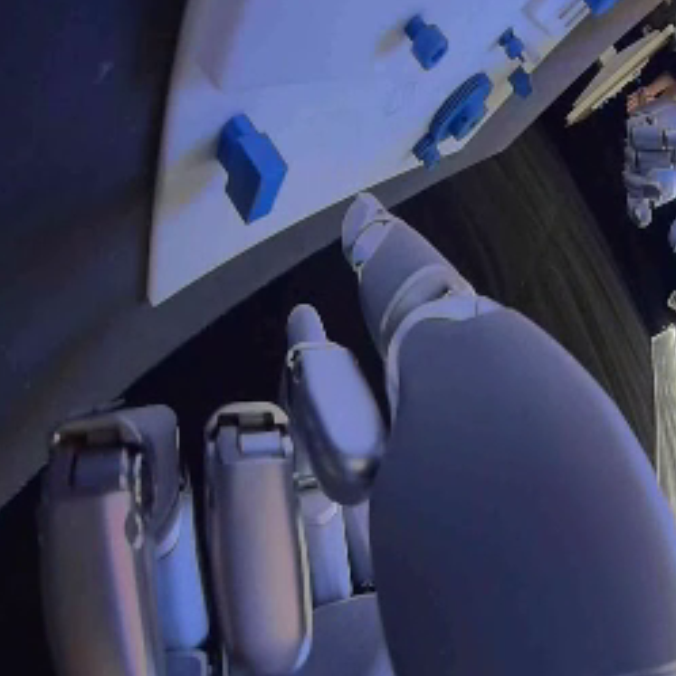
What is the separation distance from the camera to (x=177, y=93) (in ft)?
0.311

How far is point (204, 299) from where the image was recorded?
0.242 m

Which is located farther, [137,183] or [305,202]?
[305,202]

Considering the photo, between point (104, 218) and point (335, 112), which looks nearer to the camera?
point (104, 218)

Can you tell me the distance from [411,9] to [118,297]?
15.4cm

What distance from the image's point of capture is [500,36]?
0.207m

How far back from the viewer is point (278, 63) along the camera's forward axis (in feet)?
0.312

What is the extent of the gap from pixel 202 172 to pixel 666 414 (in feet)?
8.152

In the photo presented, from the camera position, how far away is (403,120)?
0.758 feet

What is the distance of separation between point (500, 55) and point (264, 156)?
0.231m

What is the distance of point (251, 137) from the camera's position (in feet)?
0.389

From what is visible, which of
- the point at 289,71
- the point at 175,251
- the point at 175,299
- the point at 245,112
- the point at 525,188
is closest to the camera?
the point at 289,71

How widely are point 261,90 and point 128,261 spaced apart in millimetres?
79

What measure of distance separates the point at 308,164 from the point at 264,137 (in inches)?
2.89

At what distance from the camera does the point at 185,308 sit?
225 millimetres

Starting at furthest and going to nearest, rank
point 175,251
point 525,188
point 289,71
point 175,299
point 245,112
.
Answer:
point 525,188, point 175,299, point 175,251, point 245,112, point 289,71

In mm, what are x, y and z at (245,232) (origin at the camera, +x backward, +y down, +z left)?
(-201, -47, 52)

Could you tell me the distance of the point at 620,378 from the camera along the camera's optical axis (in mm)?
1518

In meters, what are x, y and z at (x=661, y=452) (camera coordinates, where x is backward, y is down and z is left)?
(-1.450, 0.485, -1.766)

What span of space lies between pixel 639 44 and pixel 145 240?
180.4 centimetres

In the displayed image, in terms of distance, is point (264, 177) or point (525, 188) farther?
point (525, 188)

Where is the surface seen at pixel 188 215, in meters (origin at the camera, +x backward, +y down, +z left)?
(-0.148, -0.041, 0.063)

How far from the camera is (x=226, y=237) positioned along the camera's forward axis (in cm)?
18.9
